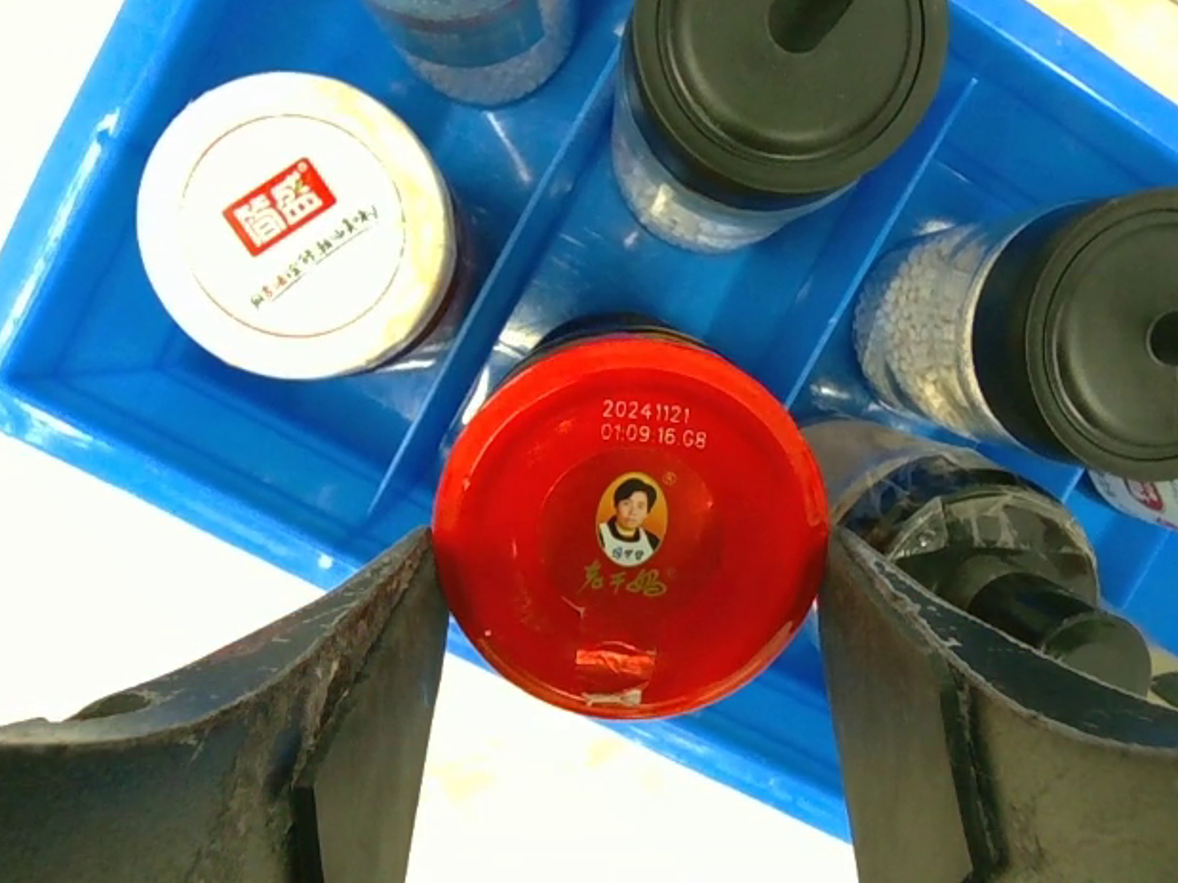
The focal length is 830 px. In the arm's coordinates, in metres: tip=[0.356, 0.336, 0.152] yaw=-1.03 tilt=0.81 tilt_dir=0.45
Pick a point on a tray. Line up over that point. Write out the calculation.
Tray: at (294, 465)
Going straight down, the gripper lands at: (639, 545)
Gap right in the image ≈ -0.087 m
Gap up in the image ≈ 0.006 m
Image right, in the arm's axes = (cos(yaw), sin(yaw)) = (cos(-1.03), sin(-1.03)) = (0.515, -0.857)
Image up, in the arm's axes = (-sin(yaw), cos(yaw)) = (0.857, 0.515)
Move = gap right × image right + gap up × image up = -0.087 × (0.515, -0.857) + 0.006 × (0.857, 0.515) = (-0.040, 0.078) m
New position = tip + move = (0.356, 0.336) + (-0.040, 0.078) = (0.316, 0.414) m
Distance to move = √((-0.040)² + 0.078²) = 0.088 m
Lined up before moving (within 0.02 m)? 0.088 ≥ 0.02, so no
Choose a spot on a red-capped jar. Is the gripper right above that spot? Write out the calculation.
Red-capped jar: at (628, 520)
Going straight down, the gripper lands at: (639, 545)
Gap right in the image ≈ -0.003 m
Gap up in the image ≈ 0.007 m
Image right, in the arm's axes = (cos(yaw), sin(yaw)) = (cos(-1.03), sin(-1.03)) = (0.515, -0.857)
Image up, in the arm's axes = (-sin(yaw), cos(yaw)) = (0.857, 0.515)
Move = gap right × image right + gap up × image up = -0.003 × (0.515, -0.857) + 0.007 × (0.857, 0.515) = (0.004, 0.006) m
New position = tip + move = (0.356, 0.336) + (0.004, 0.006) = (0.360, 0.342) m
Distance to move = √(0.004² + 0.006²) = 0.007 m
Lined up (within 0.02 m)? 0.007 < 0.02, so yes
